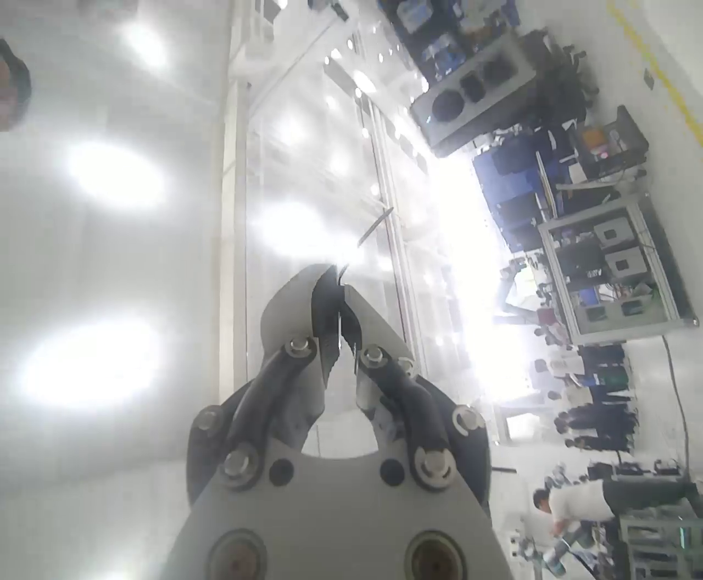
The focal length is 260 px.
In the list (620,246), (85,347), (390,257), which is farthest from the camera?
(390,257)

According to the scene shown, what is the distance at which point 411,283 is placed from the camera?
8124mm

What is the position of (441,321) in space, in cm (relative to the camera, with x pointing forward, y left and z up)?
(829.6, -317.8, -100.6)

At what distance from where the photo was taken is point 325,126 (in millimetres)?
7237

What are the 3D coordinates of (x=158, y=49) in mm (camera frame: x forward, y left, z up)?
(4623, 3527, 4619)

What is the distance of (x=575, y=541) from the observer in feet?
7.490

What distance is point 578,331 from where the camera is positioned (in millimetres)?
2287

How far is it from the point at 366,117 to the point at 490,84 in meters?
10.019

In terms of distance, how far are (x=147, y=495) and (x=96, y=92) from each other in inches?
257.78

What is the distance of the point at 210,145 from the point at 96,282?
11.562 feet

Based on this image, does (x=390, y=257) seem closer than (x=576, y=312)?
No

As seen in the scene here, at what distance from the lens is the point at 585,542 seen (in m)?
2.252

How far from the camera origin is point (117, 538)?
11.174 feet

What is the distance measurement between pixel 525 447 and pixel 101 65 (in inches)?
430.79

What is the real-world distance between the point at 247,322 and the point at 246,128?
14.021 ft

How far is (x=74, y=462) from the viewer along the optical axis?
3.443 meters

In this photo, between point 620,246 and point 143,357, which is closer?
point 620,246

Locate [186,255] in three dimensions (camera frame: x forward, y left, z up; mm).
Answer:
(4962, 2967, 663)

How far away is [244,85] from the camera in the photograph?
574.6cm

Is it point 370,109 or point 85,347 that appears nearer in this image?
point 85,347

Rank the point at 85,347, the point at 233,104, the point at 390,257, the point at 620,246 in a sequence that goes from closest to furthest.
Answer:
the point at 620,246 → the point at 85,347 → the point at 233,104 → the point at 390,257

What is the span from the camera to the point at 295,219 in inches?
247.72

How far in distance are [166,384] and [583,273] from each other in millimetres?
6042
